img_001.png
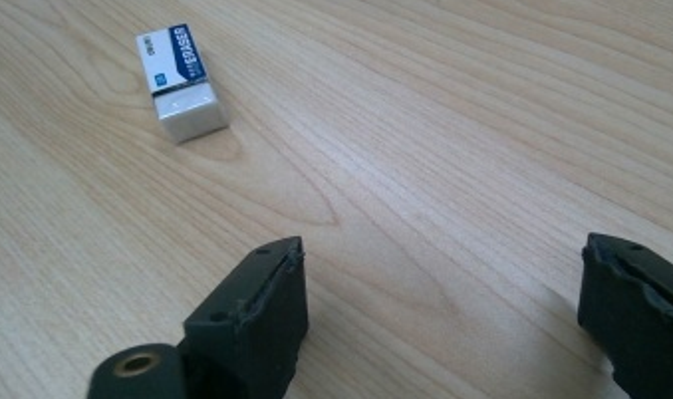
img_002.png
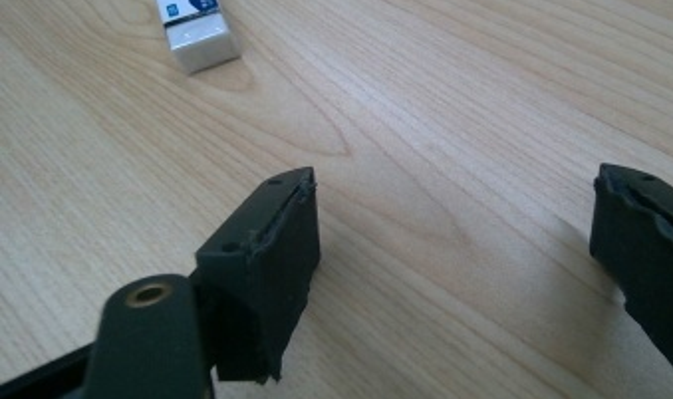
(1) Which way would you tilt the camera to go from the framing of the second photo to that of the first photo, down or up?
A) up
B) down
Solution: A
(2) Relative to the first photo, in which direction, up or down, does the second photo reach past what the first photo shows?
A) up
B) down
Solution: B
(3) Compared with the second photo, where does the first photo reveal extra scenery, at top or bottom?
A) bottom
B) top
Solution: B
